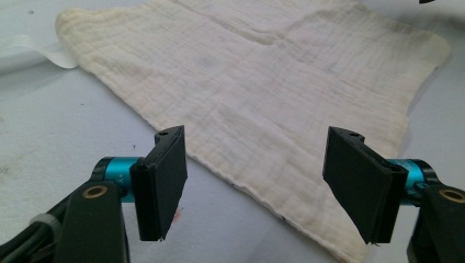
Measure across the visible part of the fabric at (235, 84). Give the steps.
True span ≈ 32.4 cm
Edge pixels: (62, 12), (396, 151)
Apparent span = √((396 − 62)² + (151 − 12)²) = 362 px
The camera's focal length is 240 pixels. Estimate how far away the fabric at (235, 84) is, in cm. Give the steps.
Depth = focal length × true span ÷ apparent span = 240 × 32.4 ÷ 362 = 21.5 cm
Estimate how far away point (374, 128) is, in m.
0.185
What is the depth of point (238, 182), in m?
0.149
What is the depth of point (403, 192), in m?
0.069
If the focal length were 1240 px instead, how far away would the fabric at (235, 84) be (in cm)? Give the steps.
Depth = focal length × true span ÷ apparent span = 1240 × 32.4 ÷ 362 = 111.0 cm
